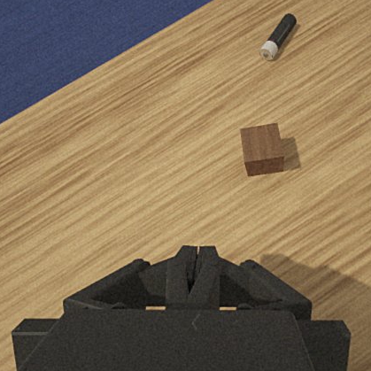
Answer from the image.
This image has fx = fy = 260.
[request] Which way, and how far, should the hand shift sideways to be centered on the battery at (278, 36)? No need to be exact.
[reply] 6 cm to the right
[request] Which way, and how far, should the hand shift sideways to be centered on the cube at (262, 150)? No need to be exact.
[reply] 4 cm to the right
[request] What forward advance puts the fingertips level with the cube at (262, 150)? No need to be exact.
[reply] 7 cm
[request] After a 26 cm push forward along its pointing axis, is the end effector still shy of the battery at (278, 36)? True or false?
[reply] false
